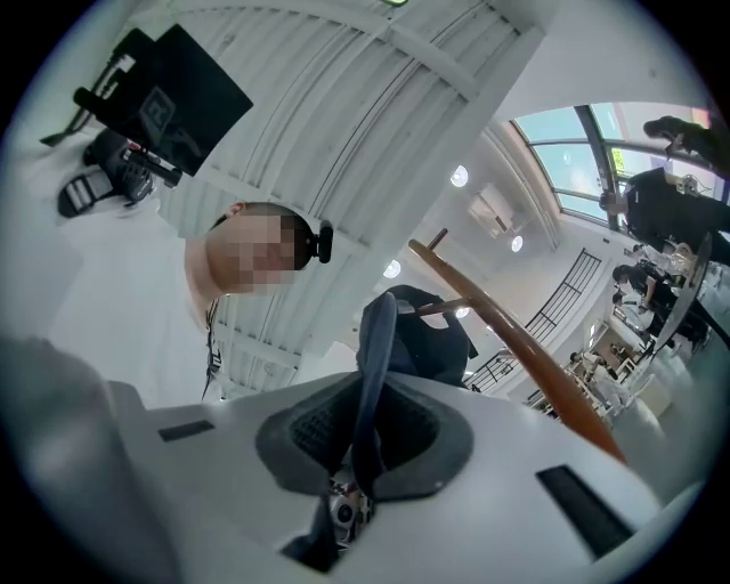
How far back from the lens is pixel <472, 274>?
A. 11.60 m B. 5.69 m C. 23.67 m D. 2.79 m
B. 5.69 m
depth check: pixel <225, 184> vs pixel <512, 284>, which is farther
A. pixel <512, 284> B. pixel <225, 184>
A. pixel <512, 284>
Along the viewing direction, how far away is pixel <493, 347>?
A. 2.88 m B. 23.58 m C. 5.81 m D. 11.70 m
C. 5.81 m
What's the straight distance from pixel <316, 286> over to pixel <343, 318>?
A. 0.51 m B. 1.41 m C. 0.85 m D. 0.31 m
A. 0.51 m
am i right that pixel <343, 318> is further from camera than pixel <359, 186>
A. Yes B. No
A. Yes
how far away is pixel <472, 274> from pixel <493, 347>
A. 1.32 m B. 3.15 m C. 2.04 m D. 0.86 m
B. 3.15 m
